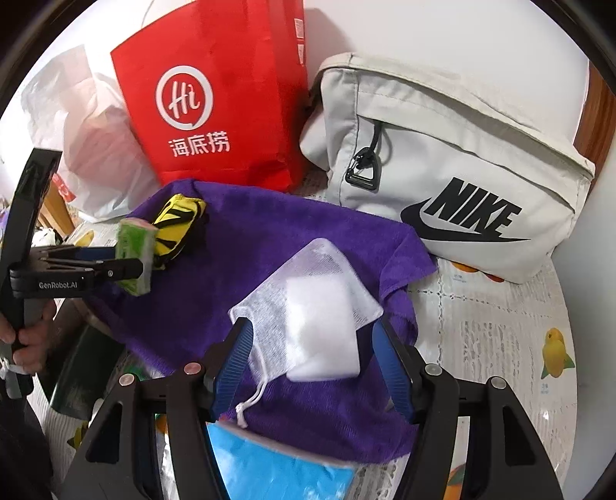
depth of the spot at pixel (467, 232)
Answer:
18.9 cm.
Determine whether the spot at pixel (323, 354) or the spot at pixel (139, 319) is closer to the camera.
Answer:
The spot at pixel (323, 354).
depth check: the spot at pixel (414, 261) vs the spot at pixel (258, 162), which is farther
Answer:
The spot at pixel (258, 162).
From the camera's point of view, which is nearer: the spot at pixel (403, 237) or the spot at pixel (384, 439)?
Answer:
The spot at pixel (384, 439).
